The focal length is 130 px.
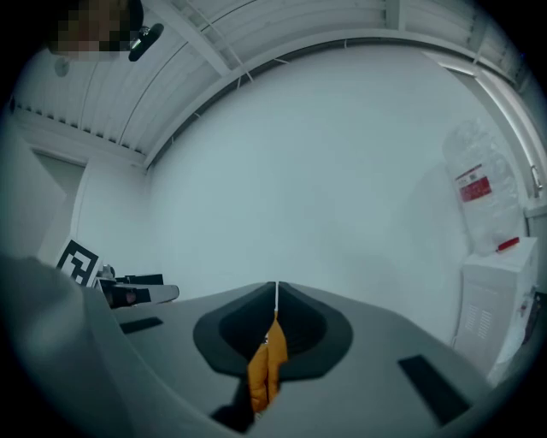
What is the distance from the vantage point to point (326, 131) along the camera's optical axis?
55.3 cm

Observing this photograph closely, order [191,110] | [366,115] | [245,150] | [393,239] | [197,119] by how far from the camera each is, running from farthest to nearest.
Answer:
[197,119], [191,110], [245,150], [366,115], [393,239]

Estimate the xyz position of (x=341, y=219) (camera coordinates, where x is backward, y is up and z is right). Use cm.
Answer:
(-48.7, -0.1, 27.0)

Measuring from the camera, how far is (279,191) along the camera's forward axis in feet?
2.026

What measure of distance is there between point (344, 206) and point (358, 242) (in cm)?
15.4

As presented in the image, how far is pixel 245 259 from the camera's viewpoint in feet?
2.109

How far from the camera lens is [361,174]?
0.471 meters

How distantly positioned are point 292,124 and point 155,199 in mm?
1805

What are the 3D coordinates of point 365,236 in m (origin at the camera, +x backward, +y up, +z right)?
(-0.440, -0.068, 0.353)

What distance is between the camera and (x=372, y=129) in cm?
46.0

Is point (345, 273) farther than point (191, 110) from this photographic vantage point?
No

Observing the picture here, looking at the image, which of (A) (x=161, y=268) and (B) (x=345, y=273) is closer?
(B) (x=345, y=273)

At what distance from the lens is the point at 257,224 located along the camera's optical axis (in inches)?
25.23

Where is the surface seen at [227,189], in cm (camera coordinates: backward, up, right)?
(-76.2, 18.3, -28.7)

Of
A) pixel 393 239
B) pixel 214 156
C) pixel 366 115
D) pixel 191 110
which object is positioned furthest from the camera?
pixel 191 110

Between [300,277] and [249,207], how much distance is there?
422 millimetres

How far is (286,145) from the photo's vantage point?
634 mm

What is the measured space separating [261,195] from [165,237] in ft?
3.767

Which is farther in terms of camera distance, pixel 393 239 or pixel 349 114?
pixel 349 114

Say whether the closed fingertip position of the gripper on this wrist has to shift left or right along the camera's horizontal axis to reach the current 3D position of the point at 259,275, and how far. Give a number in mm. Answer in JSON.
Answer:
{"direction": "left", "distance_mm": 66}

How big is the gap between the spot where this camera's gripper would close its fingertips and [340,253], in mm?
460

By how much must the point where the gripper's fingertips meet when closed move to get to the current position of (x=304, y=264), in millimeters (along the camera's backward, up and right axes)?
(-416, -140, 135)

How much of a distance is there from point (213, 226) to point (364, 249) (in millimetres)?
812

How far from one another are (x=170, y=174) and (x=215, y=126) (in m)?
0.784

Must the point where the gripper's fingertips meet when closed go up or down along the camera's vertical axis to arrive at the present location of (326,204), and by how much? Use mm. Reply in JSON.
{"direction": "up", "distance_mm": 113}

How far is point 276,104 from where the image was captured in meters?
0.713

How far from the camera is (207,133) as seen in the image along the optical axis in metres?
1.003
